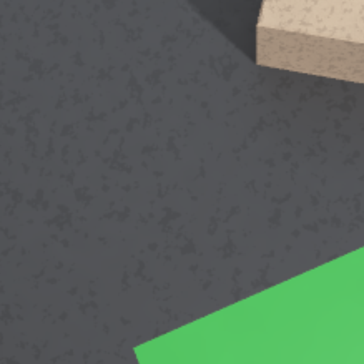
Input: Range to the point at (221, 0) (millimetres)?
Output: Depth: 252 mm.
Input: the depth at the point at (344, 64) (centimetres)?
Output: About 22.6 cm.
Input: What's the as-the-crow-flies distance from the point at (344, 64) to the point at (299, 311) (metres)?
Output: roughly 0.083 m
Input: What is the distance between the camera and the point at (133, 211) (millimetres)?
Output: I'd say 238 mm.
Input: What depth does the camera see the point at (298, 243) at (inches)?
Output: Looks like 9.0 in.
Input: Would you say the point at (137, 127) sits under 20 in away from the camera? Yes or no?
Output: yes
